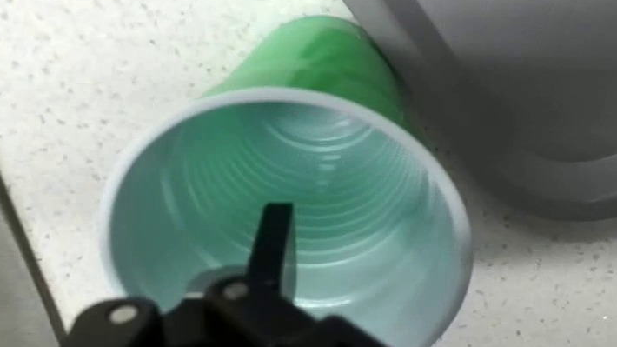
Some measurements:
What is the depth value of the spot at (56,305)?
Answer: approximately 33.6 cm
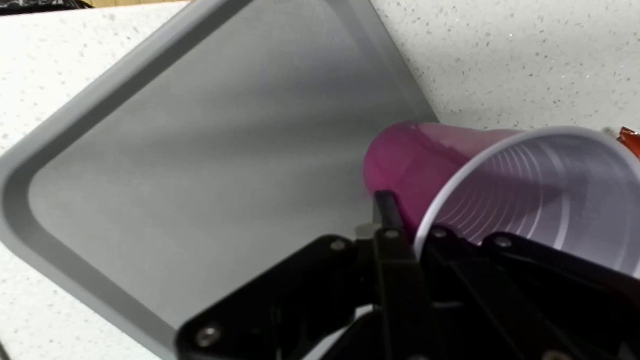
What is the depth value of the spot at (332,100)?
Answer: approximately 28.2 cm
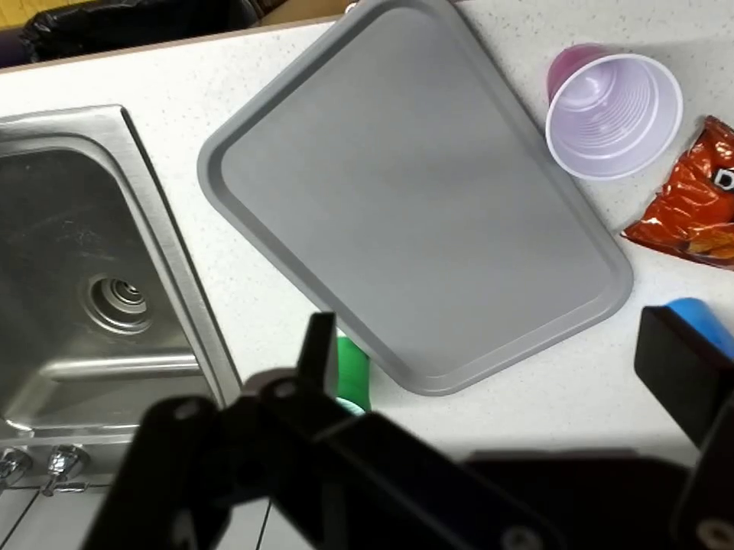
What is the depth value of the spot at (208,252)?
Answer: approximately 63.6 cm
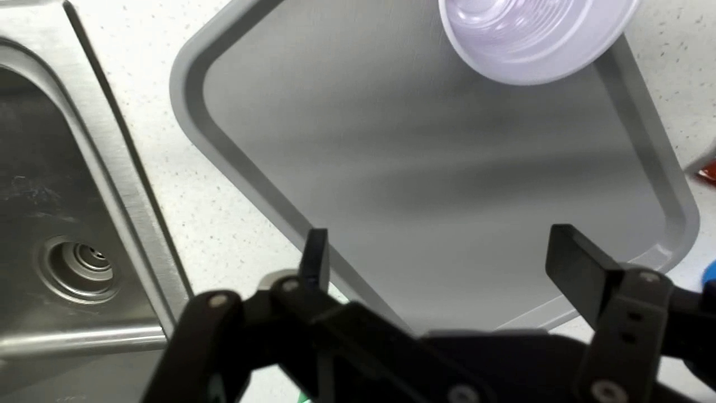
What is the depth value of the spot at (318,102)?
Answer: approximately 32.4 cm
